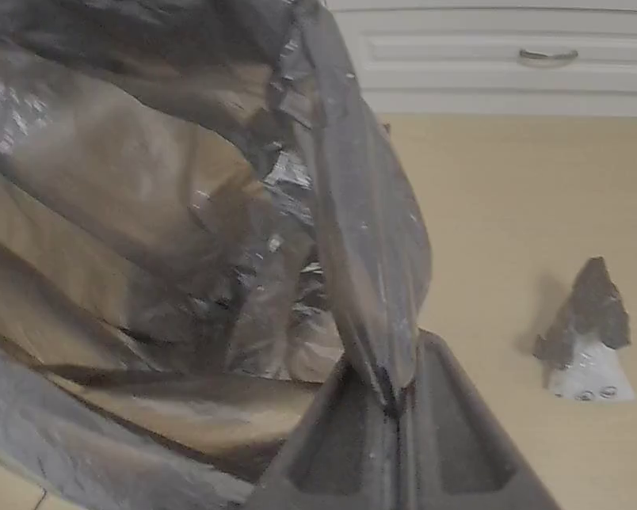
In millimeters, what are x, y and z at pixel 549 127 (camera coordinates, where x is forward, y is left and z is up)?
(711, -461, 235)

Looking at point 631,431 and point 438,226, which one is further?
point 438,226

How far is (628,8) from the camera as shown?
1.489 feet

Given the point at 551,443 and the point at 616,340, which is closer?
the point at 616,340

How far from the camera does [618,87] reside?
0.600 meters

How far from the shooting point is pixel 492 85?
2.248 feet

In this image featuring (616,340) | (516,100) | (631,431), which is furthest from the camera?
(516,100)

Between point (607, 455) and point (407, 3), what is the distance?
731 mm

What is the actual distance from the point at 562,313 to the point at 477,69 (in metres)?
0.461

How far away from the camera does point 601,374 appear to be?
0.448m

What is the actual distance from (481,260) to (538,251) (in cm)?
9.4

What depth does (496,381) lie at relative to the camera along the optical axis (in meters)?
0.538

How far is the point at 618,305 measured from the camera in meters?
0.394

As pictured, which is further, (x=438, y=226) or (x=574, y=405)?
(x=438, y=226)

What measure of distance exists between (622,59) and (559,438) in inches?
24.63

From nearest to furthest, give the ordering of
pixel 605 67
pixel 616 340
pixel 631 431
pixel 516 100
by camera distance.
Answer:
pixel 616 340
pixel 631 431
pixel 605 67
pixel 516 100

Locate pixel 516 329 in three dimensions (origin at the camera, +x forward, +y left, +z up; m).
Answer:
(0.561, -0.276, -0.119)

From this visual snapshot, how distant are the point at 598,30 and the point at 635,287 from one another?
43.1 cm

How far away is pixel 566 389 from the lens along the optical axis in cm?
47.3

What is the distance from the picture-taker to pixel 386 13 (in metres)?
0.608

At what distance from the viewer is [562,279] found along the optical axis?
57.2 cm

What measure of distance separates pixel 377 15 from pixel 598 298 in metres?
0.559

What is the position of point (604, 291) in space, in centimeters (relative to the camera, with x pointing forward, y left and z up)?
(40.8, -31.5, -5.9)
